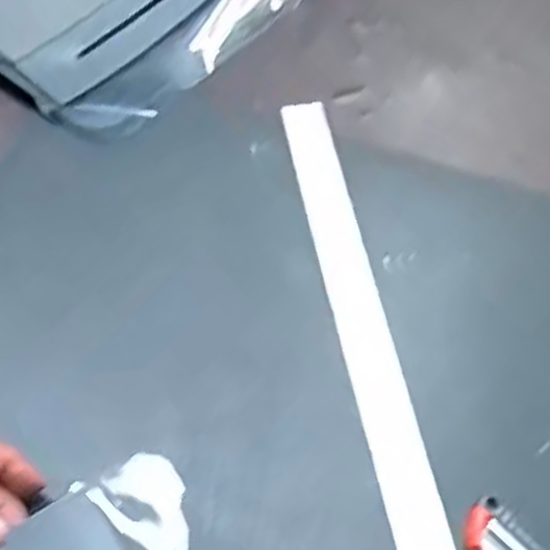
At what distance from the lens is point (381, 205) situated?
56.3 cm

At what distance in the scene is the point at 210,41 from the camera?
0.624m

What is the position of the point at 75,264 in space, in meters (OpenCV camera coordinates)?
(-0.129, -0.007, 0.530)

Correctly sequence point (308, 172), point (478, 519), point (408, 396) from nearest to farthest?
1. point (478, 519)
2. point (408, 396)
3. point (308, 172)

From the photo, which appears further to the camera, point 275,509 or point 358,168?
point 358,168

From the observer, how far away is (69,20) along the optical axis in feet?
1.972

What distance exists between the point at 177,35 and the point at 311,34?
9.9cm

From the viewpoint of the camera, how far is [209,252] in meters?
0.543

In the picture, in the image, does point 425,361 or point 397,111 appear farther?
point 397,111

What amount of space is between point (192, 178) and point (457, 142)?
0.636 ft

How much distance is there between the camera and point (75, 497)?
0.420 meters

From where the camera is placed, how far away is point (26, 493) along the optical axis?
0.423 m

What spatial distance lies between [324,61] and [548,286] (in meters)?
0.233

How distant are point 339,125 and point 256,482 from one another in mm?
275

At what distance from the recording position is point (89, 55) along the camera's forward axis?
1.937 feet

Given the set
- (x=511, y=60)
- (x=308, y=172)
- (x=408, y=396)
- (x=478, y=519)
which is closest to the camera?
(x=478, y=519)

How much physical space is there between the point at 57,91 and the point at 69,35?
0.164 feet

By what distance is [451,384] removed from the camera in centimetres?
48.8

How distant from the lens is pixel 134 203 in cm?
55.1

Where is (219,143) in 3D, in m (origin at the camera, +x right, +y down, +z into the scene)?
(-0.039, -0.089, 0.575)

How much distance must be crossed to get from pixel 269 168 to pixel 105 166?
0.362ft

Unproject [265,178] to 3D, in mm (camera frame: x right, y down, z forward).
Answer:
(-7, -64, 567)

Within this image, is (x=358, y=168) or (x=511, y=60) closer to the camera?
(x=358, y=168)
